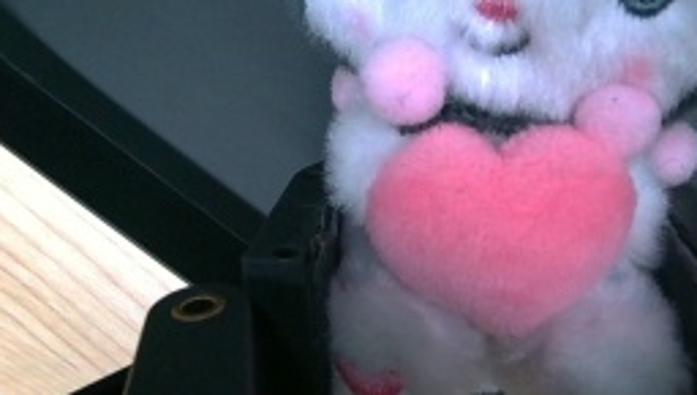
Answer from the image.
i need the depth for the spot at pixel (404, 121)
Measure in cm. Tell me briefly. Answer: 6.2 centimetres from the camera.
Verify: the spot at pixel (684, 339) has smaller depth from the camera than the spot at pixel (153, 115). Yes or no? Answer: Yes
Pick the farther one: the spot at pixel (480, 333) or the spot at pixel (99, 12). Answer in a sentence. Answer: The farther one is the spot at pixel (99, 12).
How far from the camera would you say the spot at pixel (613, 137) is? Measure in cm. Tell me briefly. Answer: Approximately 5.6 centimetres.
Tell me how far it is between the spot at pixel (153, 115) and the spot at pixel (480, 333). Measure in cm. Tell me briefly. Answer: ~10.6 centimetres
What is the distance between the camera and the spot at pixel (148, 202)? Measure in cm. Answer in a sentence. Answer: I'd estimate 13.2 centimetres.
